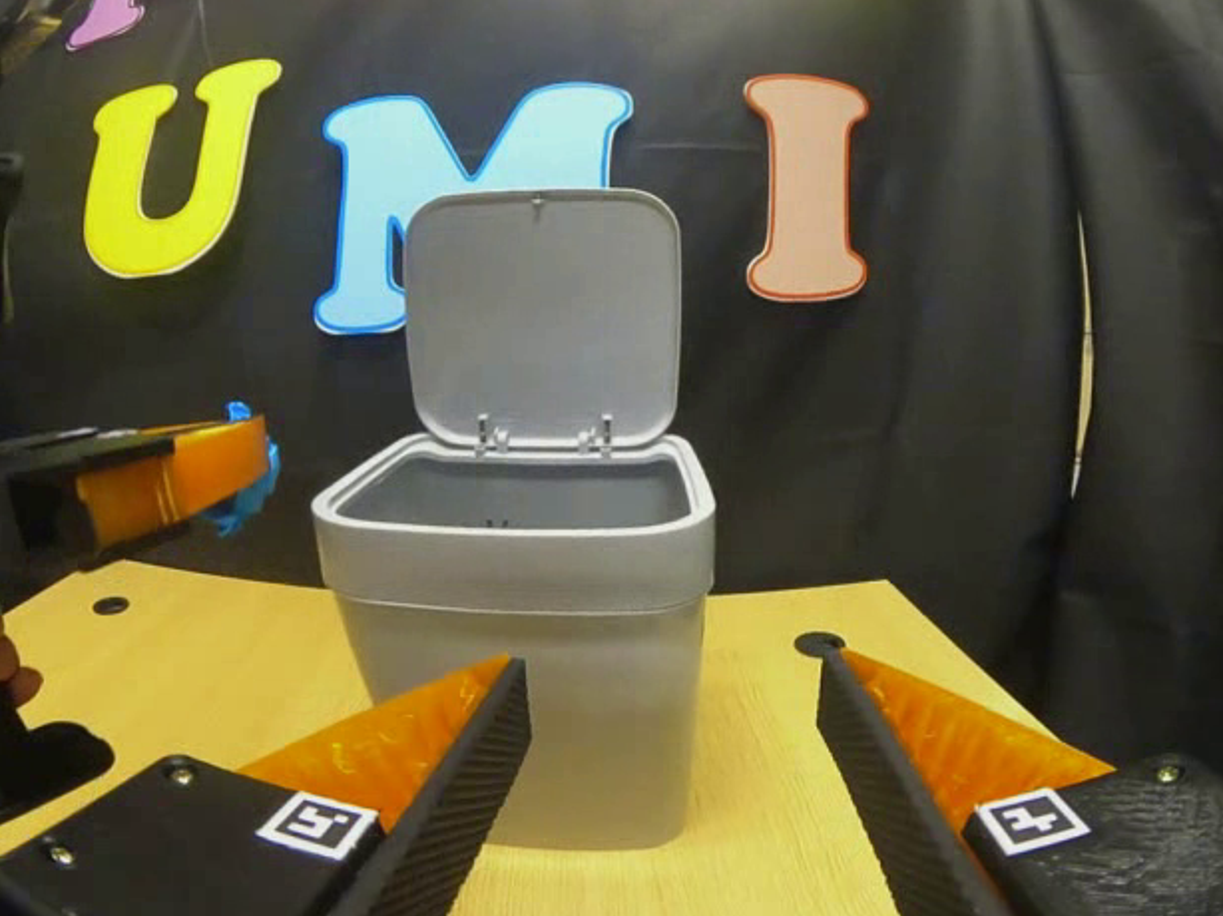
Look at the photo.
In reality, the lid near (538,269) is 0.185 meters wide.
The camera depth at the lid near (538,269) is 0.396 meters.
